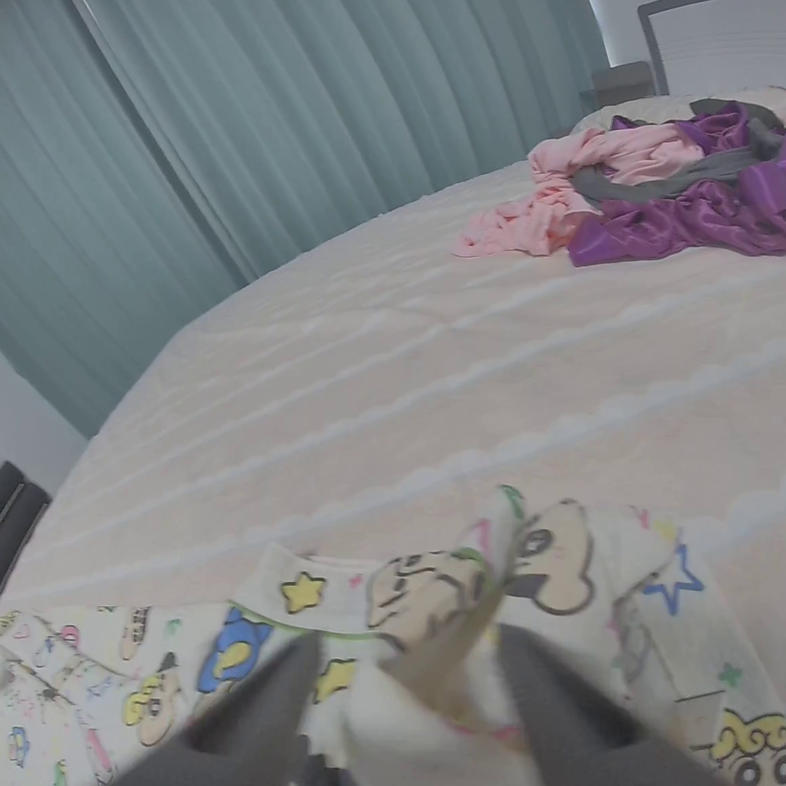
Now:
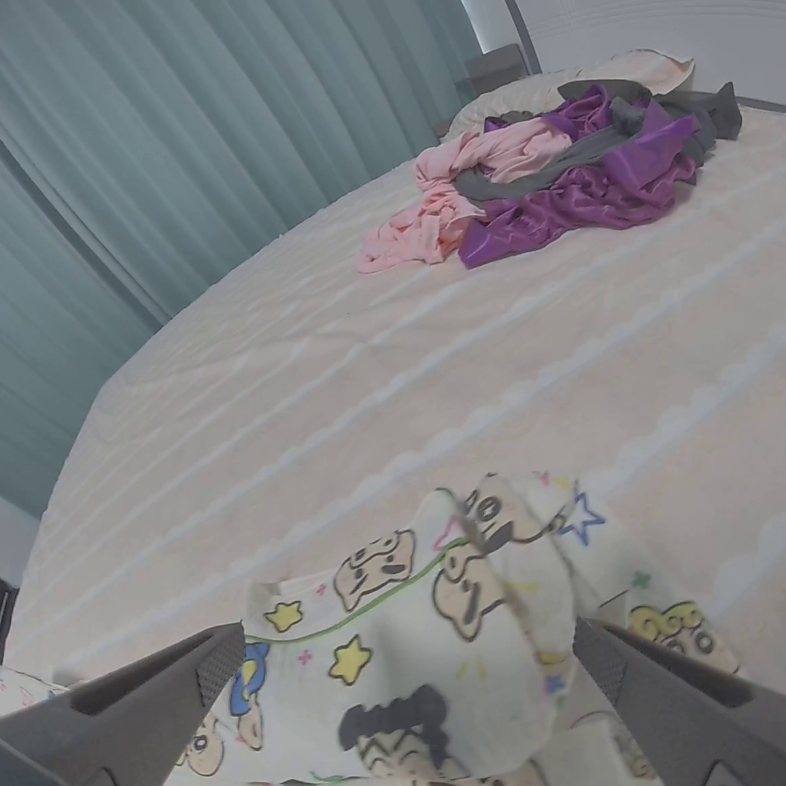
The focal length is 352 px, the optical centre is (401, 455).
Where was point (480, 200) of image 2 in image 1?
[598, 199]
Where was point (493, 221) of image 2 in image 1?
[610, 222]
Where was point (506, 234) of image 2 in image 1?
[623, 236]
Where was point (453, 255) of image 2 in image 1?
[560, 250]
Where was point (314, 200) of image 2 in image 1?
[421, 188]
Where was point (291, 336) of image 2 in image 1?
[371, 308]
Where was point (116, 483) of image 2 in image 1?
[165, 421]
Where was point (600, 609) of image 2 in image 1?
[676, 704]
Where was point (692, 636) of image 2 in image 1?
[773, 759]
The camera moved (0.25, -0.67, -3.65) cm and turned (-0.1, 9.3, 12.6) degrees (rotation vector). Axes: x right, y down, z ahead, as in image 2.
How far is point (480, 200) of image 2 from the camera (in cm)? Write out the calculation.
Match in image 1: (598, 199)
Lens distortion: too large to triangulate
Depth ~ 37.2 cm
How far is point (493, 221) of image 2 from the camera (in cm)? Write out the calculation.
Match in image 1: (610, 222)
Lens distortion: too large to triangulate
Depth ~ 32.9 cm
